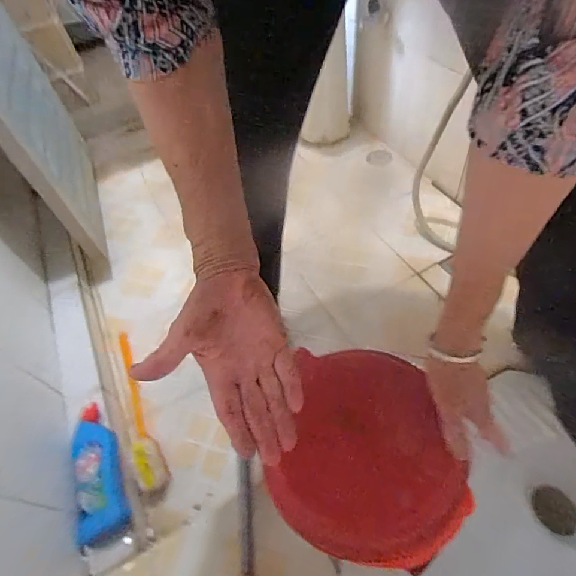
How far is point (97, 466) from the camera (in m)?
0.683
